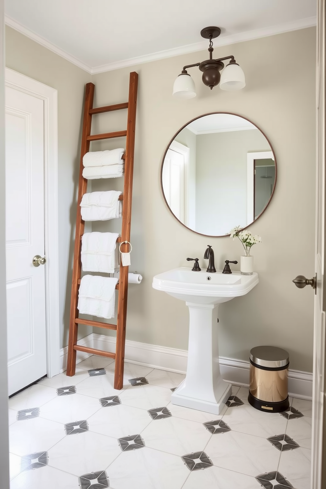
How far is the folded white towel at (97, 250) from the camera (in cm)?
269.1
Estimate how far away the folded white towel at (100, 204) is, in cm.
268.6
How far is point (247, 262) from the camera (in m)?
2.365
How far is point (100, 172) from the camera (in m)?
2.701
